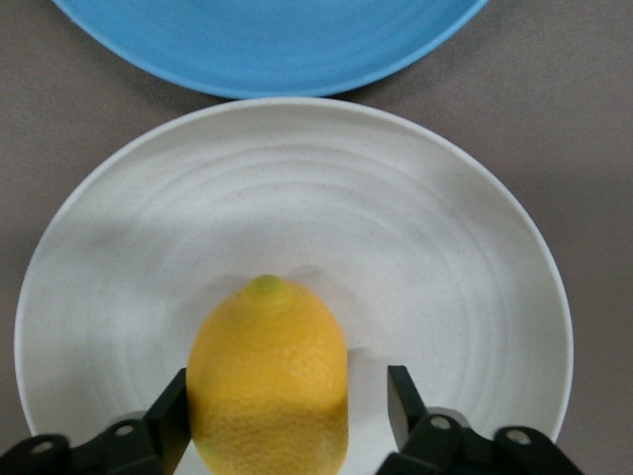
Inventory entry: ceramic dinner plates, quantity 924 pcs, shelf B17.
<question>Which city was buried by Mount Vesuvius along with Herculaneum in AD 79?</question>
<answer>Pompeii</answer>
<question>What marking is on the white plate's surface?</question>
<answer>It has faint concentric rings.</answer>
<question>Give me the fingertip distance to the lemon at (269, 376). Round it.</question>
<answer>Around 4 cm.</answer>
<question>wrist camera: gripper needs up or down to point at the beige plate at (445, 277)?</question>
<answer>Up.</answer>
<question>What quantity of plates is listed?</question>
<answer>924 pcs</answer>
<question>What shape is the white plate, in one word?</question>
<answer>Round</answer>
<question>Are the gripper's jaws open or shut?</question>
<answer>The gripper's jaws are open.</answer>
